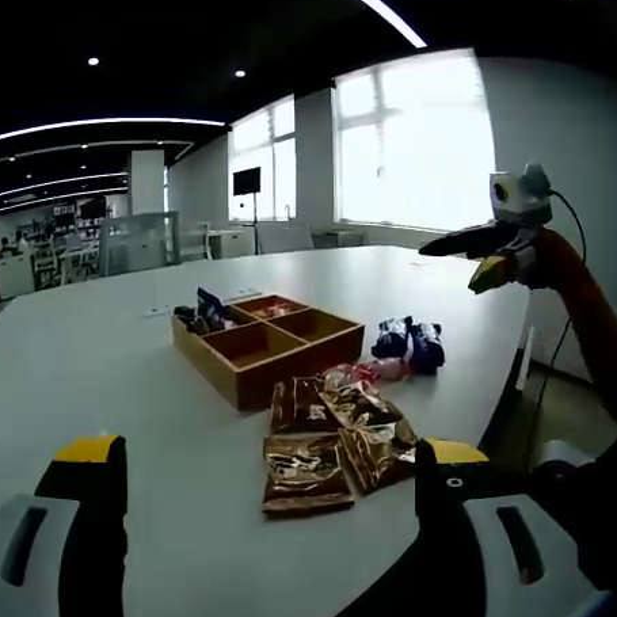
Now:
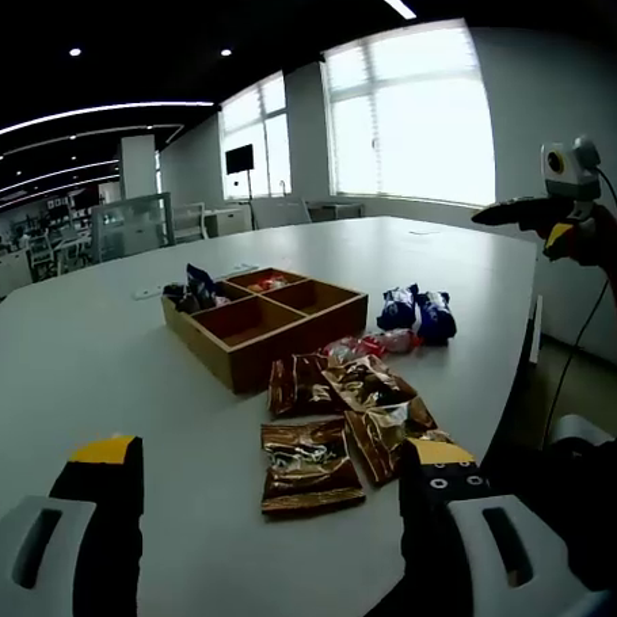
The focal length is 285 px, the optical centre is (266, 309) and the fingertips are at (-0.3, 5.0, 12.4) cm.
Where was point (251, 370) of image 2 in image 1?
[255, 390]
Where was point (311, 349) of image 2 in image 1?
[310, 373]
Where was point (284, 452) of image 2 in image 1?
[283, 461]
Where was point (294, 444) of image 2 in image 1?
[292, 455]
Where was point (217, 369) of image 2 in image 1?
[223, 387]
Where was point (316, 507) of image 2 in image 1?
[310, 509]
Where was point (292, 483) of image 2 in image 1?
[290, 487]
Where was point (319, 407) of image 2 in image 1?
[315, 424]
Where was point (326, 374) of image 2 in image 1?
[322, 396]
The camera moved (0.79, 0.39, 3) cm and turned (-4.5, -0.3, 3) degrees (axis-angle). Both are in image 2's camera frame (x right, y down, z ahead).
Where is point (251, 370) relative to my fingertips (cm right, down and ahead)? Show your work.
Match in image 1: (255, 390)
Lens distortion: small
With the camera's turn undone = (255, 390) rotated by (4.5, 0.3, -3) degrees = (260, 367)
Disparity in x = 260 − 251 = 9 px, too small to triangulate
Estimated depth ≈ 25.9 cm
Right of the camera ≈ -1.4 cm
Down from the camera ≈ 5.7 cm
From the fingertips = (right, down, depth) − fingertips = (-1.4, 5.7, 25.9) − (-0.3, 5.0, 12.4) = (-1.1, 0.7, 13.5) cm
Would the fingertips close on that exact spot? no
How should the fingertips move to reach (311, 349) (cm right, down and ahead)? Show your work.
Match in image 1: (310, 373)
Lens distortion: small
With the camera's turn undone = (310, 373) rotated by (4.5, 0.3, -3) degrees = (314, 348)
Disparity in x = 314 − 311 = 3 px, too small to triangulate
Estimated depth ≈ 30.2 cm
Right of the camera = (x − centre x) × depth / focal length = (311 − 266) × 30.2 / 285 = 4.8 cm
Down from the camera = (y − centre y) × depth / focal length = (349 − 309) × 30.2 / 285 = 4.2 cm
From the fingertips = (right, down, depth) − fingertips = (4.8, 4.2, 30.2) − (-0.3, 5.0, 12.4) = (5.1, -0.8, 17.8) cm
Would the fingertips close on that exact spot? no
